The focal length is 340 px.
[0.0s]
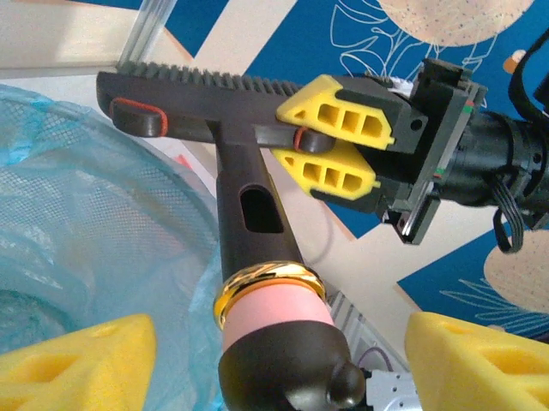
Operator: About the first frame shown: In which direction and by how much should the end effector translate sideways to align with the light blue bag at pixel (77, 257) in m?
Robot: left by 0.195 m
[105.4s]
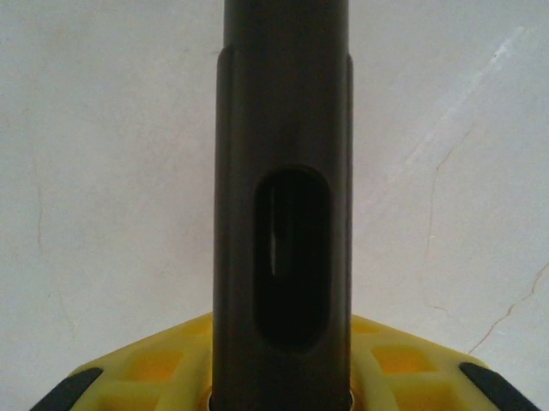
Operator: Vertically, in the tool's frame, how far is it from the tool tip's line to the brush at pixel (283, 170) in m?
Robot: up by 0.053 m
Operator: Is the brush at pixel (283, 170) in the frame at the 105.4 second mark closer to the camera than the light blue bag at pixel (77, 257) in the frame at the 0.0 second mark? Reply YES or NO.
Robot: YES
